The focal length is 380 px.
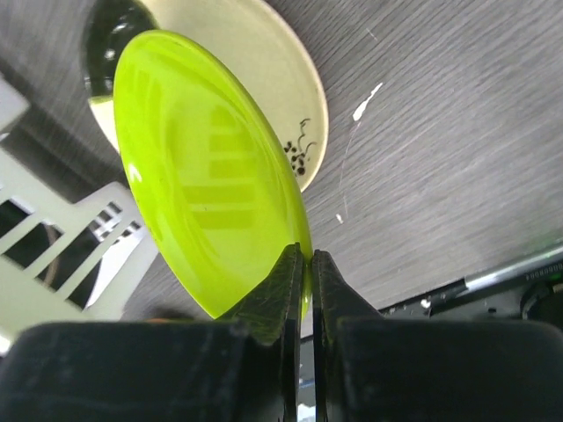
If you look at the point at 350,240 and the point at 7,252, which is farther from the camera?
the point at 350,240

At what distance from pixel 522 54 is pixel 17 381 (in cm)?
21.6

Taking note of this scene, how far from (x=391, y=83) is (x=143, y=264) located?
0.717 ft

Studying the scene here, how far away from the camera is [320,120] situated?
0.21m

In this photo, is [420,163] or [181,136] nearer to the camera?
[181,136]

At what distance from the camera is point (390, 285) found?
301 mm

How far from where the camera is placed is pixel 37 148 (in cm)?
31.8

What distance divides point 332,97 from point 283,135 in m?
0.04

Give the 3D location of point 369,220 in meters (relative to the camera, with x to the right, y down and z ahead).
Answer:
(0.063, 0.006, 0.265)

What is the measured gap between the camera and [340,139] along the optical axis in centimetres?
23.3

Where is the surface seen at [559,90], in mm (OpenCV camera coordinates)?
(140, -60, 177)

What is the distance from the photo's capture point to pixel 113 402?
0.03m

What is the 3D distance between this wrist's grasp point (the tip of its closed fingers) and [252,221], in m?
0.04

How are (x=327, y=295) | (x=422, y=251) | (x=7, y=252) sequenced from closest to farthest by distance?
1. (x=327, y=295)
2. (x=7, y=252)
3. (x=422, y=251)

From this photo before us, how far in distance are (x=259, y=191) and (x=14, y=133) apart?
25.3cm

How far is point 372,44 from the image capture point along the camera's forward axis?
0.19 meters

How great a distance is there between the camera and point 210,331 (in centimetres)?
3.5

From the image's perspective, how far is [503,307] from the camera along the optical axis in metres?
0.27

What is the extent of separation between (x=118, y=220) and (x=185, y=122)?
0.14 metres

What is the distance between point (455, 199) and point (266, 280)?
6.86 inches

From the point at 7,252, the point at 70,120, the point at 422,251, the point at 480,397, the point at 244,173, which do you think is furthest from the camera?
the point at 70,120

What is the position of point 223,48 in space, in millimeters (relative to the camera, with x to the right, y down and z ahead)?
(-32, -90, 215)

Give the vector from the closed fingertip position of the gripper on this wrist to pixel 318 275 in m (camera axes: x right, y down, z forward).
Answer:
(0.000, 0.001, -0.040)

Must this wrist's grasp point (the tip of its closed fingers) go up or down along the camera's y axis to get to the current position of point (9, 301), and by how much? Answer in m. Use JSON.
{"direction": "down", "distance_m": 0.028}

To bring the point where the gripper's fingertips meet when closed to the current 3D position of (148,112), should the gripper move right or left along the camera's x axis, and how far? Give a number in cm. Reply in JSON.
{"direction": "left", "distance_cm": 7.2}

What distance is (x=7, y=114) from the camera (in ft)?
0.83

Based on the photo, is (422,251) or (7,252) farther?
(422,251)
